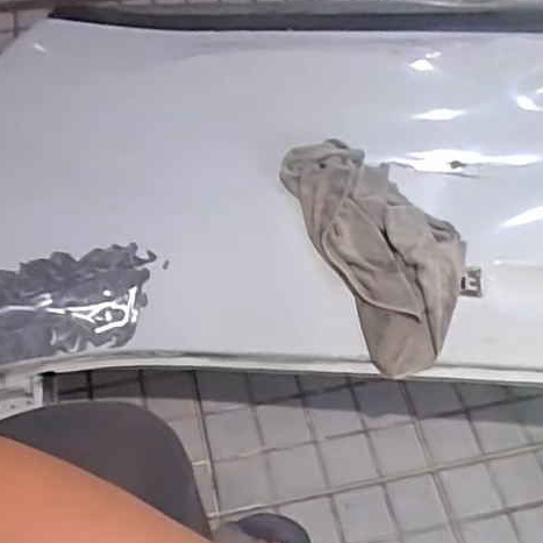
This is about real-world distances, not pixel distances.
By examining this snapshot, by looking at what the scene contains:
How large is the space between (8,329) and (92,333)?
0.115m

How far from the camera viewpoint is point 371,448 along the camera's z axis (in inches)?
42.13

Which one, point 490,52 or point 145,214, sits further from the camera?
point 490,52

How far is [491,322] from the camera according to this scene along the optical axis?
954mm

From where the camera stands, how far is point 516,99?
4.485 feet

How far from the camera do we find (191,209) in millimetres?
1233

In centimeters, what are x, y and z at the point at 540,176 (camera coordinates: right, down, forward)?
(42.2, -14.9, 115.9)

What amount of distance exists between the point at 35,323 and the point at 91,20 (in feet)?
2.530

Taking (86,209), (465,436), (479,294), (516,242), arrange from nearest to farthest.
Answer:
(479,294) < (465,436) < (516,242) < (86,209)

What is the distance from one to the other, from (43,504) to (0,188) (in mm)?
1206

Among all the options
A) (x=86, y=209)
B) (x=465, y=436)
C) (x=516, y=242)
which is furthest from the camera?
(x=86, y=209)

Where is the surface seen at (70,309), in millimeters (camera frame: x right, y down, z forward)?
(-286, 55, 1036)

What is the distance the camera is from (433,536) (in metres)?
0.978

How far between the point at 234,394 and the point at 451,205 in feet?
1.533

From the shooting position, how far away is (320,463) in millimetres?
1042

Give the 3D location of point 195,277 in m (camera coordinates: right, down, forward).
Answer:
(-0.107, 0.008, 1.033)

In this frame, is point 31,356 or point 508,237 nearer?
point 31,356

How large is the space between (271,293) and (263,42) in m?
0.609

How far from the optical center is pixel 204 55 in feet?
4.609

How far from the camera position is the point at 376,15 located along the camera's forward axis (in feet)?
5.103

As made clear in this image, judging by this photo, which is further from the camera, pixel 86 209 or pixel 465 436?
pixel 86 209

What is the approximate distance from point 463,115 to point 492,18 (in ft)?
1.027

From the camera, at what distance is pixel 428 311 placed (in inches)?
37.28
